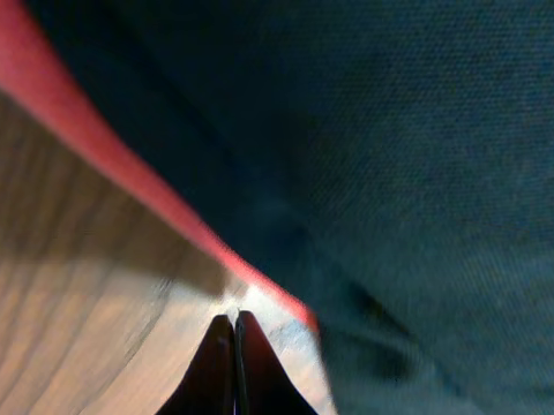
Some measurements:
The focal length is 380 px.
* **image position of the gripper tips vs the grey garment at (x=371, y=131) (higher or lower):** Lower
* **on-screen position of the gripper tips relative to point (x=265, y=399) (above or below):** Above
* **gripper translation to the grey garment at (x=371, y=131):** Right: 0.026 meters, up: 0.055 meters, back: 0.003 meters
